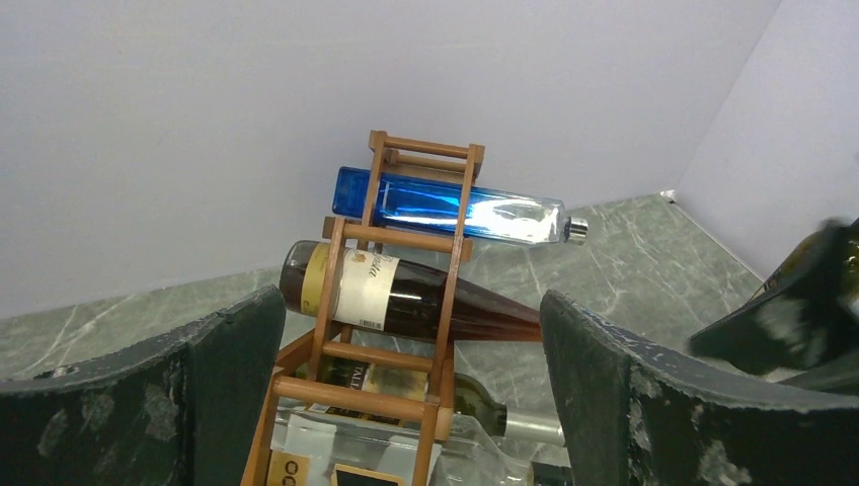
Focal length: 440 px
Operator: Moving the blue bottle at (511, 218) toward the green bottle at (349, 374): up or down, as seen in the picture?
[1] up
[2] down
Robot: 2
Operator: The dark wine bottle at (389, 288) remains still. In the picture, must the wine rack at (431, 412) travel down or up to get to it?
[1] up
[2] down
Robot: 1
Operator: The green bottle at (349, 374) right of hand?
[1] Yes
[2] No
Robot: 2
